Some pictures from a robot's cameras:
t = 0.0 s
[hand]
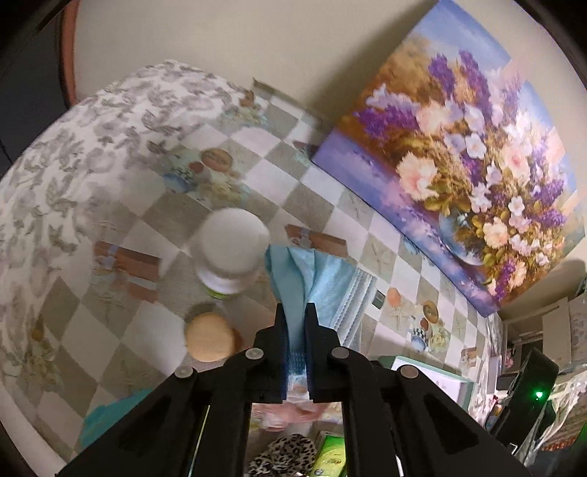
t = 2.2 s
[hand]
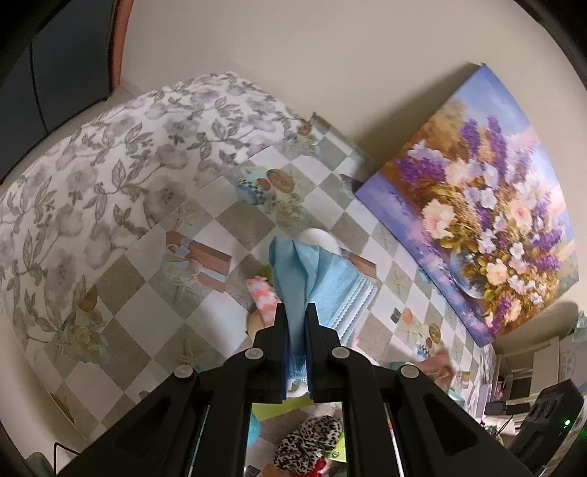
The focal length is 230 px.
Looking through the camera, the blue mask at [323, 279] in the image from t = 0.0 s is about 135 mm away.
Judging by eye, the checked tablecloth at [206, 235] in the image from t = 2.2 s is 279 mm from the camera.
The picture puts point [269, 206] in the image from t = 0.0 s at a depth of 292 mm.
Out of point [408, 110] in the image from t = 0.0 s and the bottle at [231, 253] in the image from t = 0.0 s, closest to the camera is the bottle at [231, 253] in the image from t = 0.0 s.
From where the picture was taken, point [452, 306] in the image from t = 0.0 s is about 372 mm away.
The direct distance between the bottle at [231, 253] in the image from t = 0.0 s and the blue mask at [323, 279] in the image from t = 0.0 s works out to 62 mm.
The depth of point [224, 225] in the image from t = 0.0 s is 151 mm.
